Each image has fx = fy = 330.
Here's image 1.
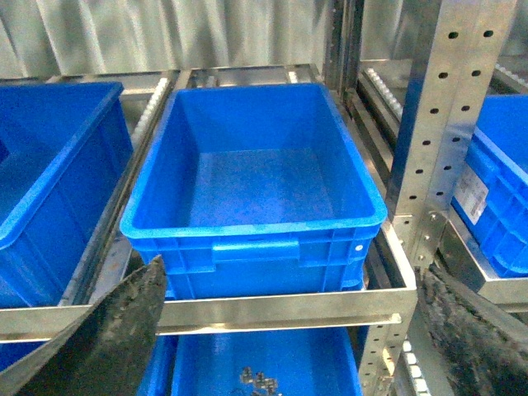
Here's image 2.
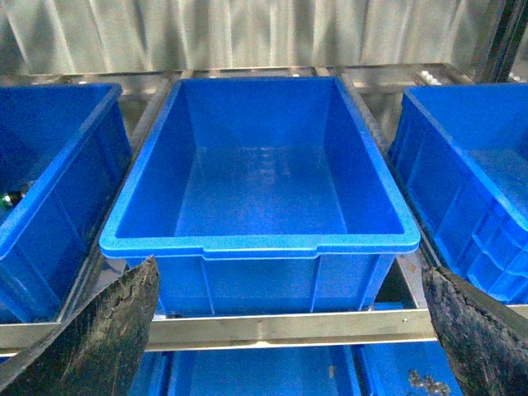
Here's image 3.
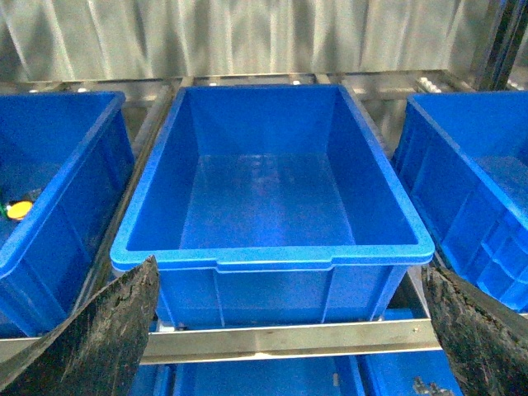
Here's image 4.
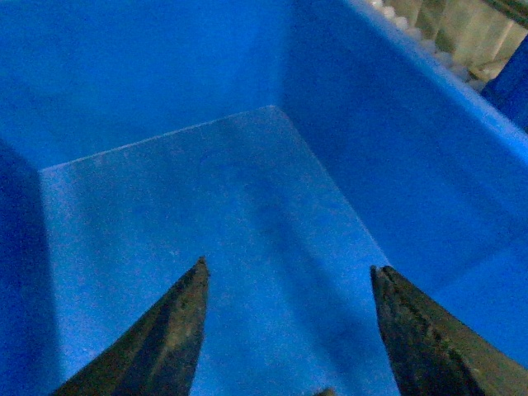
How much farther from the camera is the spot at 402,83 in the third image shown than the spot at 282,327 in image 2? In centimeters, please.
79.3 centimeters
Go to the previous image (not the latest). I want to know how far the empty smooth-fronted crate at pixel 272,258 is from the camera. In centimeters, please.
34.0 centimeters
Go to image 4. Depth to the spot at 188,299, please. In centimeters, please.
8.2 centimeters
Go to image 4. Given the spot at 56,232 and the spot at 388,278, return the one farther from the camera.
The spot at 56,232
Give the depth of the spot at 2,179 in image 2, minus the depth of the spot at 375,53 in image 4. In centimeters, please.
49.1 centimeters
